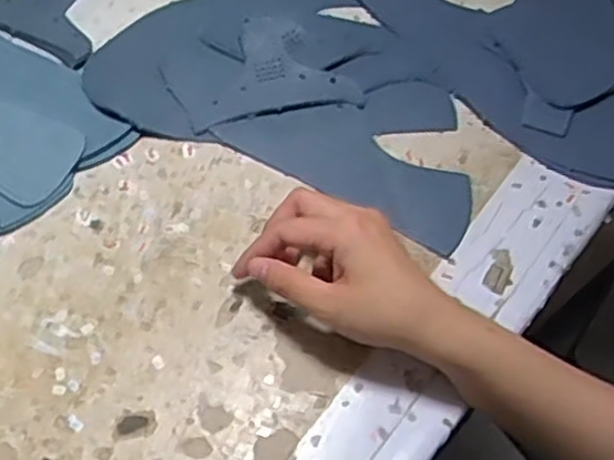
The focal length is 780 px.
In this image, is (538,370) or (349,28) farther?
(349,28)

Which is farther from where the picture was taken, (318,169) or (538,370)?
(318,169)

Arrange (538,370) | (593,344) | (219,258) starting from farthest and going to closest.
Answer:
(593,344)
(219,258)
(538,370)

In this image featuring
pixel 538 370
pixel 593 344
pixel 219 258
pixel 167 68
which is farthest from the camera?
pixel 593 344

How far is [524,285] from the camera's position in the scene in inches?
19.73

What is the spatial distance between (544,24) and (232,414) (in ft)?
1.25

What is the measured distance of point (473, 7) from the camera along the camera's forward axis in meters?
0.61

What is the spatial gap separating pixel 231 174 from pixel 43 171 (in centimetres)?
12.3

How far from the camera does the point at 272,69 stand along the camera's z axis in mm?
563

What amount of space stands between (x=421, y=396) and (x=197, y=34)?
12.01 inches

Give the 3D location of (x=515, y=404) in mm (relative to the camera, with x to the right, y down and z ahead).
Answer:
(115, 96, 438)

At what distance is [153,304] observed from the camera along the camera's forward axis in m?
0.48

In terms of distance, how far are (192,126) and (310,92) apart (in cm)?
8.8

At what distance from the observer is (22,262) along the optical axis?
0.49 meters

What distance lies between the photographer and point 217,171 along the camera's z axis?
1.742ft

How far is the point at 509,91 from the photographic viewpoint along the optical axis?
0.56 m

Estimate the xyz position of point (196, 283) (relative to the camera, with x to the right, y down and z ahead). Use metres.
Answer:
(-0.068, 0.033, 0.486)

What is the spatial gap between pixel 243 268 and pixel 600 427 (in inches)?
8.62

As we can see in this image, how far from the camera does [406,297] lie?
425 millimetres

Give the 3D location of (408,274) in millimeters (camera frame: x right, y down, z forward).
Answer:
(55, 24, 429)

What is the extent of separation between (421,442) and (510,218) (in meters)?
0.16

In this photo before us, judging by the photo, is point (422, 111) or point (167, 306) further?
point (422, 111)

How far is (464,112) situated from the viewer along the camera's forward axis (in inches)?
22.21
